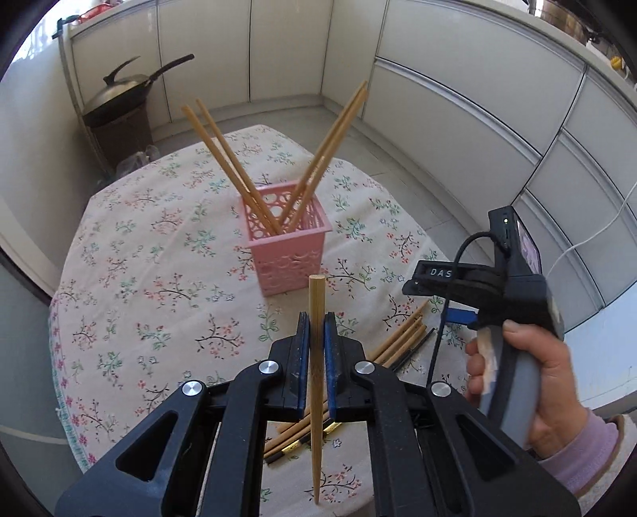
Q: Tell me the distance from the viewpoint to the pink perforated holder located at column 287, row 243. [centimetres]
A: 21.0 centimetres
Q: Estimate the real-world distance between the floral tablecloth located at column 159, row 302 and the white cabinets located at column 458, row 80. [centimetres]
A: 89.3 centimetres
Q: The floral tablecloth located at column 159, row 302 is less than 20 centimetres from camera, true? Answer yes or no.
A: no
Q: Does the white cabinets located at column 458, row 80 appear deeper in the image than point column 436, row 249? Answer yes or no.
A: yes
